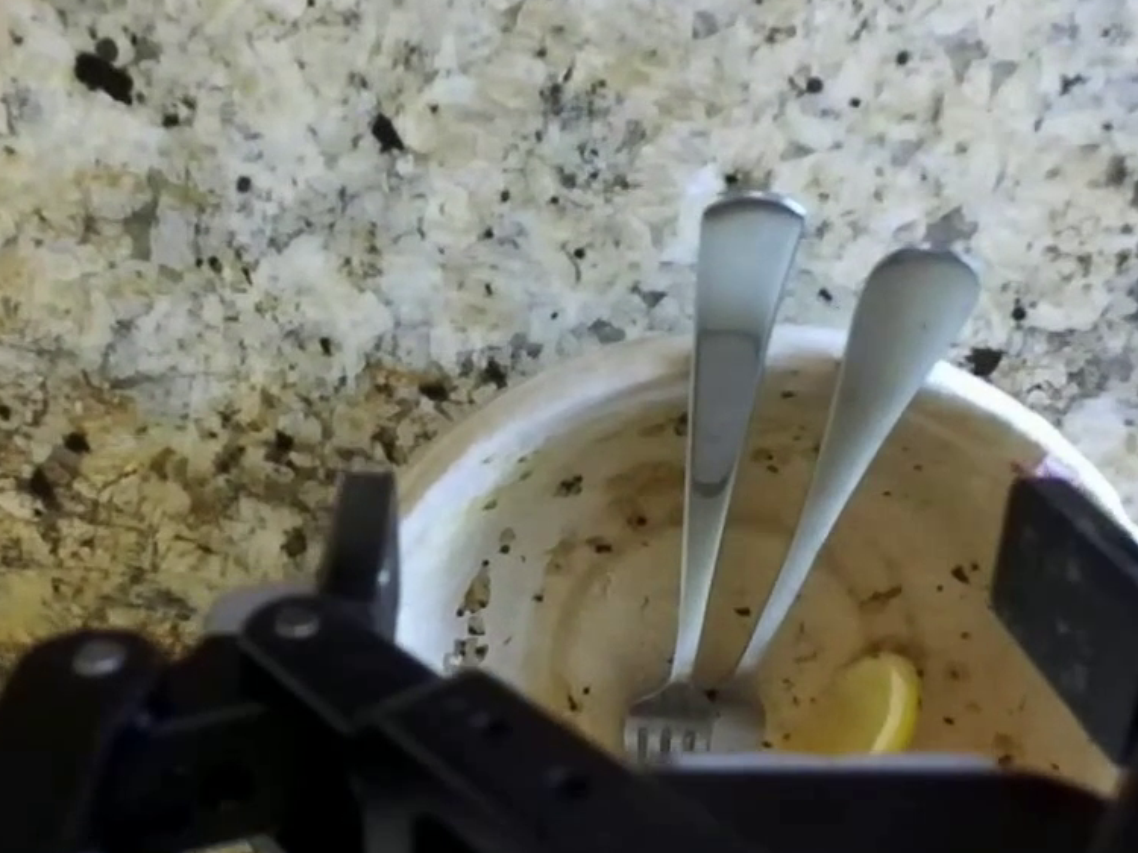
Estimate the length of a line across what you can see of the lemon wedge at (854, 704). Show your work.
Real size ≈ 2.8 cm
Edge pixels: (815, 704), (918, 704)
Size in pixels = 918 - 815 = 103 px
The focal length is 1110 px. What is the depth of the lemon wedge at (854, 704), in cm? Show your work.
Distance = focal length * real size / size in pixels = 1110 * 2.8 / 103 = 30.2 cm
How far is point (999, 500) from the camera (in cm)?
26.3
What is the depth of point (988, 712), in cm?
30.1
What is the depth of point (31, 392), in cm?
32.1
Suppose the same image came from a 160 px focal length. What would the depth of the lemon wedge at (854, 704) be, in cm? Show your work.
Distance = focal length * real size / size in pixels = 160 * 2.8 / 103 = 4.3 cm
